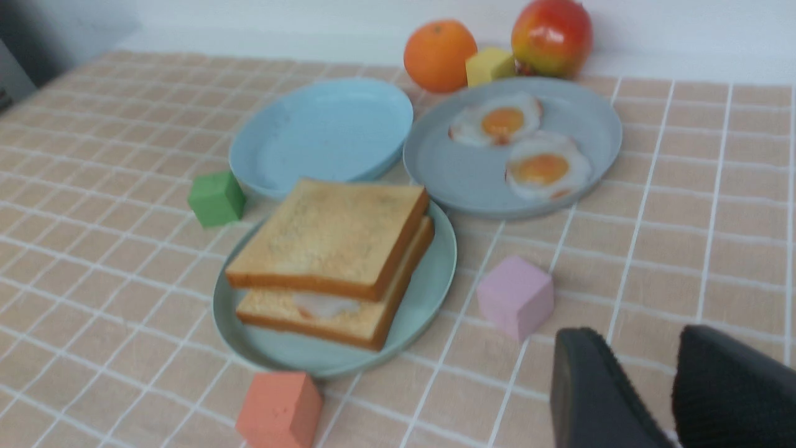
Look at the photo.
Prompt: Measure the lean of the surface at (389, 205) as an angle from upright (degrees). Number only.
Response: 88

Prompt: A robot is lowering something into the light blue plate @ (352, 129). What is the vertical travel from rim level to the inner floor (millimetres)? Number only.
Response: 16

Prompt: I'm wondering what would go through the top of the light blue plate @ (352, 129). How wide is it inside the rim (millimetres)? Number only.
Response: 173

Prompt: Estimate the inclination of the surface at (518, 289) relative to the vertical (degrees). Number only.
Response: 89

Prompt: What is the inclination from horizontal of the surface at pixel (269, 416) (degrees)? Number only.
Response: 1

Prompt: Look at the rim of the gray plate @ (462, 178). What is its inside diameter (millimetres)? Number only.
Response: 172

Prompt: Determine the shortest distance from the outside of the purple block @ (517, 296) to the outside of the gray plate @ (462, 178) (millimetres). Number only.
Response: 63

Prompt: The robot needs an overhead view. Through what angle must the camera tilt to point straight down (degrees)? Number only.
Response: 47

